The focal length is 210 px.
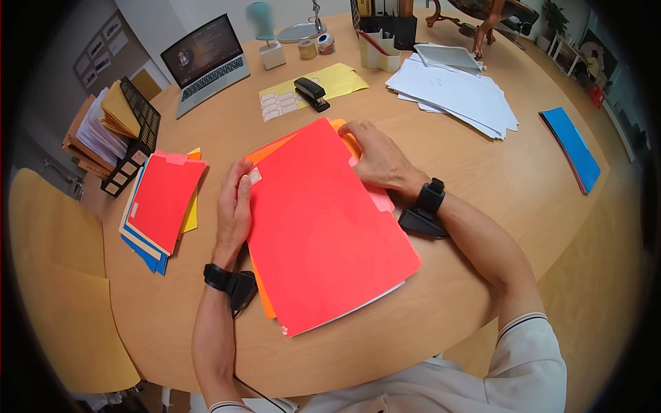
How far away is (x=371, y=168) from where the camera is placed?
1.029ft

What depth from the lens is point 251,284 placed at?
0.31 meters

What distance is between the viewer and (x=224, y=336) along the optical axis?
266 mm

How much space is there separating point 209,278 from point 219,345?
11.5 cm

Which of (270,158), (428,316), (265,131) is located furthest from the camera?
(265,131)

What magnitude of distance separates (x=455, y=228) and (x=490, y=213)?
0.403ft

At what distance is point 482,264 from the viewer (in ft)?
0.86

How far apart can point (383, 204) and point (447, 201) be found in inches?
4.02

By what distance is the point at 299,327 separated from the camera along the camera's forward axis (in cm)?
26.4

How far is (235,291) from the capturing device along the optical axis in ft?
0.99

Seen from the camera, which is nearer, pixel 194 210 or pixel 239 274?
pixel 239 274

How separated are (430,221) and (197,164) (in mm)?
499

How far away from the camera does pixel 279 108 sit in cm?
47.4

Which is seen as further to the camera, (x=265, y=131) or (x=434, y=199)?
(x=265, y=131)

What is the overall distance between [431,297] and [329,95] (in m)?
0.49

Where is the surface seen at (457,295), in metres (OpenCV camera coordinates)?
(0.203, 0.148, 0.278)

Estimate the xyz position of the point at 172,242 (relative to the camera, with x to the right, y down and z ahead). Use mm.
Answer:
(-346, 83, 357)

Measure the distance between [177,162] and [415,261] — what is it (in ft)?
1.94

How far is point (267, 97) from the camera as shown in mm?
496

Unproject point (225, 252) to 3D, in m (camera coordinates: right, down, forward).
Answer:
(-0.170, 0.076, 0.300)

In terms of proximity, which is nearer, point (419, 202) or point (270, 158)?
point (419, 202)

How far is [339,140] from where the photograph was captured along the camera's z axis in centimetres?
34.2

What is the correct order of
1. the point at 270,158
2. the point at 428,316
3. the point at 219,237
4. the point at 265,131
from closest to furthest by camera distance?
the point at 428,316 → the point at 219,237 → the point at 270,158 → the point at 265,131
